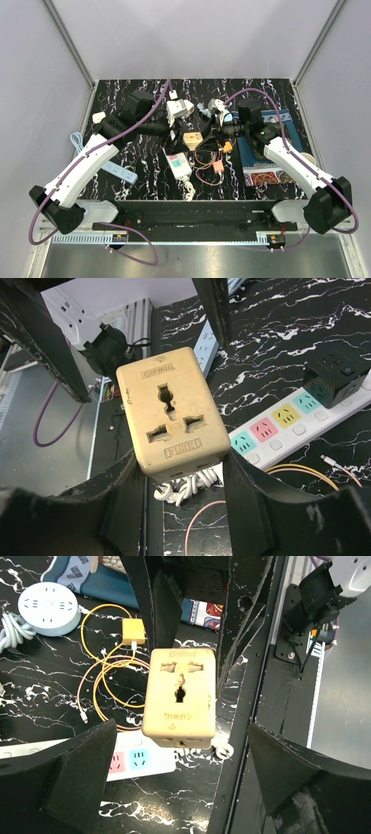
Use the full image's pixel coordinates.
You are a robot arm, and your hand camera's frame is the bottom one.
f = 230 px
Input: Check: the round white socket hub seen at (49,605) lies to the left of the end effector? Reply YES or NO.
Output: YES
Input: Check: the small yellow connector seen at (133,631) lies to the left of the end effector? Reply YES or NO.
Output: YES
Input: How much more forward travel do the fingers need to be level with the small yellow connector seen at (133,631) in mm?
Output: 296
